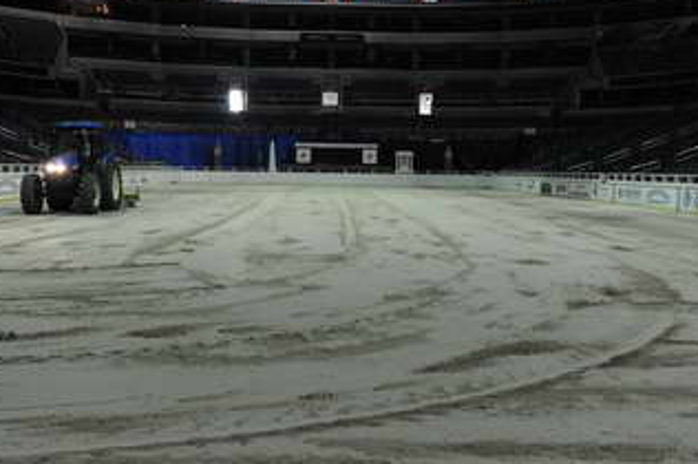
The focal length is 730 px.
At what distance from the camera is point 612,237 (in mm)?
14998

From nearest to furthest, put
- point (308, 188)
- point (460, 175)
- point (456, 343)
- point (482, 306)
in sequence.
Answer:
point (456, 343), point (482, 306), point (308, 188), point (460, 175)

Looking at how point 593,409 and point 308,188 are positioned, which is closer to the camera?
point 593,409

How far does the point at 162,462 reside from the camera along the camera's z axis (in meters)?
3.45

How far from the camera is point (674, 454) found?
359cm

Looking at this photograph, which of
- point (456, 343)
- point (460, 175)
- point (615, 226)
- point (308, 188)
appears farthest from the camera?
point (460, 175)

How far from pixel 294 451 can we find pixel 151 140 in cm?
5660

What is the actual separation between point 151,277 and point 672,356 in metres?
6.06

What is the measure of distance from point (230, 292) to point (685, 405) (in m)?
5.04

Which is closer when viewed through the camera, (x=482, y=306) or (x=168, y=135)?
(x=482, y=306)

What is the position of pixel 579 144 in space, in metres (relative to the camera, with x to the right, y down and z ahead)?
(16.79, -6.27, 53.03)

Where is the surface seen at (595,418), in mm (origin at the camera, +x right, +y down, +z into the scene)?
(1418, 1075, 4120)

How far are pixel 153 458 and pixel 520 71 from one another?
190 ft

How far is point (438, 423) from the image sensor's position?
4.05m

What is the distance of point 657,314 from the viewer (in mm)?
7086

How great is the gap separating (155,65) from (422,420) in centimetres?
5764

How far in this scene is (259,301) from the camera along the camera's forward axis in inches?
299

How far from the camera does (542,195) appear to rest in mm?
38867

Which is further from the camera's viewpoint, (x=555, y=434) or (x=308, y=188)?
(x=308, y=188)

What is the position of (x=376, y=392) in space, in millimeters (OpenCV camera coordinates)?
(179, 1025, 4611)

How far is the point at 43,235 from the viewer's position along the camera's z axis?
13.5 metres

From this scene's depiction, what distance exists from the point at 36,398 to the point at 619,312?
536 centimetres

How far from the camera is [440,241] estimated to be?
44.4ft
